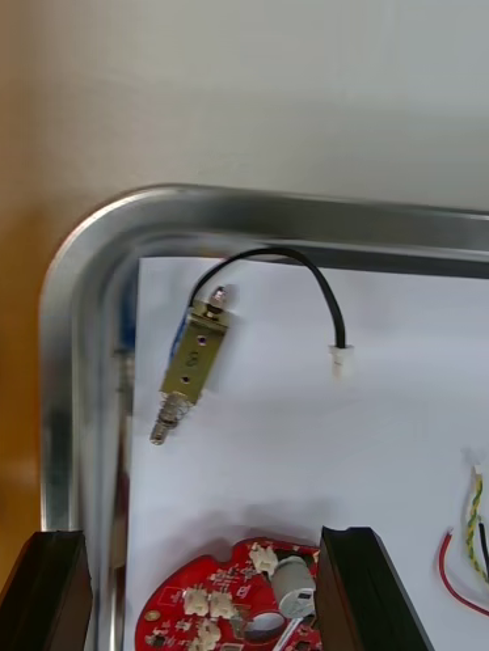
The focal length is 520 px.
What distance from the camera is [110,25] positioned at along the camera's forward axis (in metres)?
0.144

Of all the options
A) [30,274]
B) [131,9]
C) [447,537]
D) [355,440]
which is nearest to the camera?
[131,9]

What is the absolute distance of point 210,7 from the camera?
146mm

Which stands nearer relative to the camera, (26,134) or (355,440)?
(26,134)

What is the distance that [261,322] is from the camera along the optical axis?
180 millimetres

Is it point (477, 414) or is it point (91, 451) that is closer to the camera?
point (91, 451)

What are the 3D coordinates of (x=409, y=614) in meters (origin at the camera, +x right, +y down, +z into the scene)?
(0.026, 0.045, 0.084)

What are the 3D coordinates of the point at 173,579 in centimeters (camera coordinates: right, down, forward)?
(-2.7, 9.6, 19.6)

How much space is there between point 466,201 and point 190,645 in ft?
0.655

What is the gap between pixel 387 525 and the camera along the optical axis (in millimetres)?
218

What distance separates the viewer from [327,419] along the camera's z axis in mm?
197

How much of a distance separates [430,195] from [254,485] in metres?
0.123

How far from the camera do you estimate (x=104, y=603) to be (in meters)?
0.210

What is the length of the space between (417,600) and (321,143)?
19.9cm

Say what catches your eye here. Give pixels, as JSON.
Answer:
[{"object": "black cable", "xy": [327, 291]}]

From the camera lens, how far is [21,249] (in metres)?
0.162

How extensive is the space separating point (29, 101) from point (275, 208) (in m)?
0.082

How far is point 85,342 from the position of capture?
150 millimetres
